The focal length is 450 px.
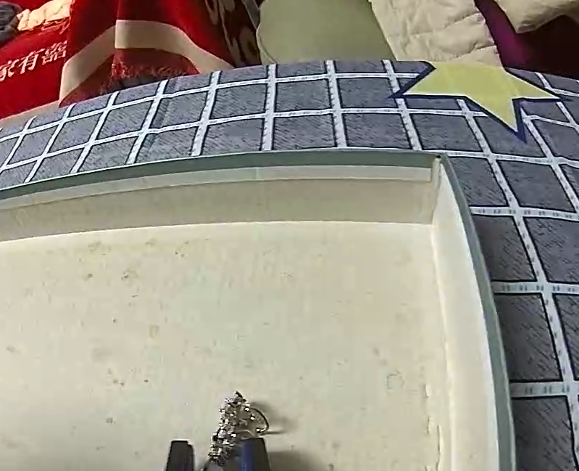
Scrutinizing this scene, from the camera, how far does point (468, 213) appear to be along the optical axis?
0.144 meters

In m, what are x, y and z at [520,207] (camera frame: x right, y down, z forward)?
(0.108, -0.019, 0.190)

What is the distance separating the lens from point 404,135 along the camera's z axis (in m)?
0.234

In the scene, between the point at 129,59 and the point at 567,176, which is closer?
the point at 567,176

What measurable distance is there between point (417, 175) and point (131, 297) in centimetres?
12.2

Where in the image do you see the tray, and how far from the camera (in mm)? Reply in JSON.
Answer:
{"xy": [151, 174], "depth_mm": 181}

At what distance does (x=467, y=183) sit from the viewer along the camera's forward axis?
0.665ft

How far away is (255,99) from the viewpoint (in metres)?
0.274

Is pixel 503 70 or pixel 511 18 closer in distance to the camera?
pixel 503 70

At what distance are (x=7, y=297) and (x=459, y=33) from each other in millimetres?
487

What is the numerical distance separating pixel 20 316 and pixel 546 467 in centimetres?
21.4

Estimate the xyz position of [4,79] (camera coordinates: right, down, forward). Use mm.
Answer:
(-597, -389, 809)

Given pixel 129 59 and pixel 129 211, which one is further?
pixel 129 59

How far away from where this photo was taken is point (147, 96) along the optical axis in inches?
11.85

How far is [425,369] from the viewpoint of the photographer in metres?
0.138

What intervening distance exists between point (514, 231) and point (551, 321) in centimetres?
4.6

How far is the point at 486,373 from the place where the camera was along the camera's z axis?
10.9 centimetres

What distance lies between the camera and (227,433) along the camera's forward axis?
0.123m
